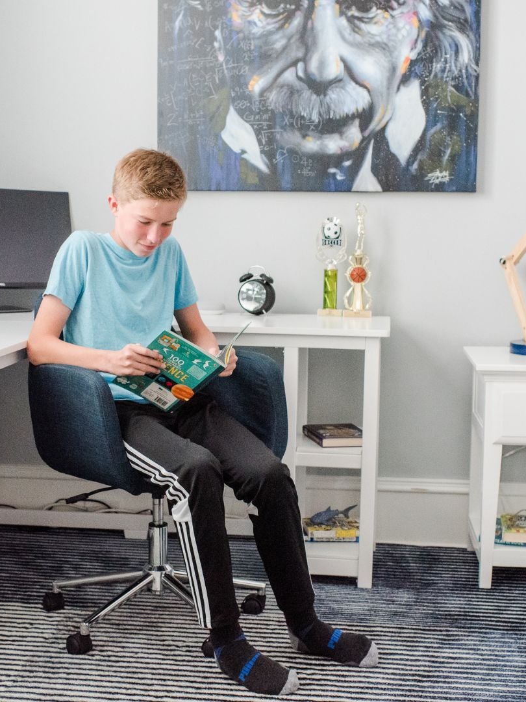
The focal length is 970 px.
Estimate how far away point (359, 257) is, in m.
2.814
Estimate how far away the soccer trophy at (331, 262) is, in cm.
284.8
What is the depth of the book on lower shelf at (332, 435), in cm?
272.1
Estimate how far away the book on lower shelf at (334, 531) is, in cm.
269.7
